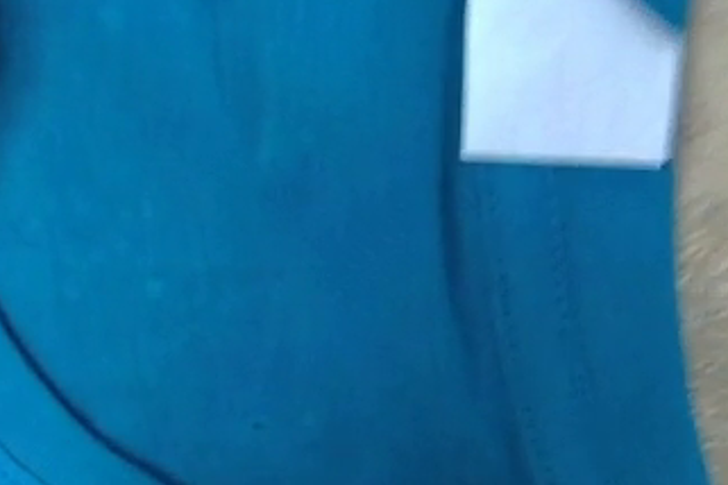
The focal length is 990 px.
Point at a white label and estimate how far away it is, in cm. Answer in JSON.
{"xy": [565, 50], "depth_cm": 11.5}
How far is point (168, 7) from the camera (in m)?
0.129
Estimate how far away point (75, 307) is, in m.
0.153
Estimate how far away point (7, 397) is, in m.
0.164
